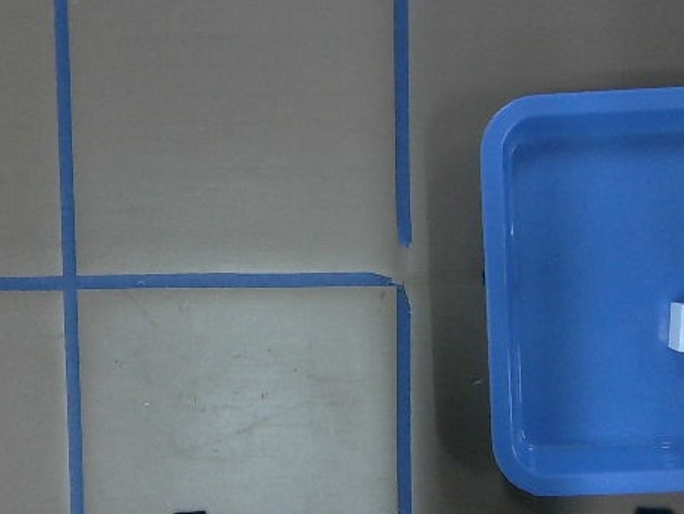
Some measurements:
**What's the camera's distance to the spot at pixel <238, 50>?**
Estimated at 494 mm.

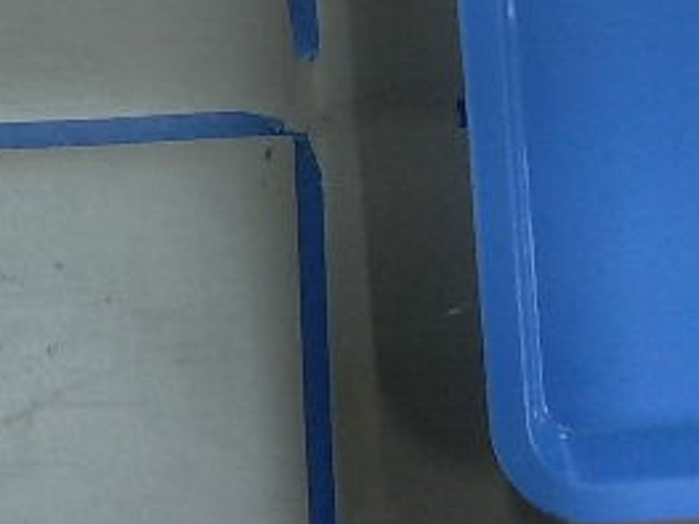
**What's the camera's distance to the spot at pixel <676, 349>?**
Estimated at 487 mm.

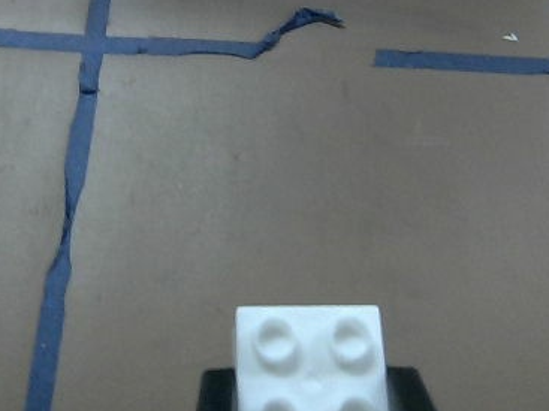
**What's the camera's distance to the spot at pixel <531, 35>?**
Estimated at 344 mm.

